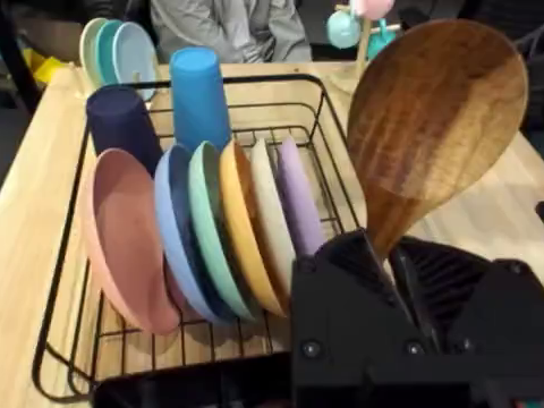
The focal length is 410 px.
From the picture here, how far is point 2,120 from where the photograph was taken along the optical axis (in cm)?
132.3

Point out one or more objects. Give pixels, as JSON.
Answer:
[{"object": "glossy round-bowled wooden spoon", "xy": [434, 113]}]

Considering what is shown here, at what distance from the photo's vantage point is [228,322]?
1.190ft

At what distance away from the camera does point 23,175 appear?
56.5cm

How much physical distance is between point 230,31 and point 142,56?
0.607 m

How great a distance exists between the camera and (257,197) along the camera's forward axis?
0.330 meters

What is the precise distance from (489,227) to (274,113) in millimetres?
359

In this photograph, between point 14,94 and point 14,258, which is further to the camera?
point 14,94

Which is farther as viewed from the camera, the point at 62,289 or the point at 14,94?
the point at 14,94

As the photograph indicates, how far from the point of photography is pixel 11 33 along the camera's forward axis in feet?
4.211

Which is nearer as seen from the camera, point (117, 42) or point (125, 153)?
point (125, 153)

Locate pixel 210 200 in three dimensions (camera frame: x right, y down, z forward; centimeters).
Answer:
(-4.7, -0.3, 31.8)

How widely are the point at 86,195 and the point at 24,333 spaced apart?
0.200 m

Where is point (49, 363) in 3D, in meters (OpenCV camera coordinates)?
(-0.211, 0.151, 0.396)

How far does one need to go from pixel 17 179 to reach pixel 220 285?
1.282ft

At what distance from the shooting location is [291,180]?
33.5cm

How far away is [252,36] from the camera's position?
1.272 meters

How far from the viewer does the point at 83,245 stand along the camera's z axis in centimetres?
49.1
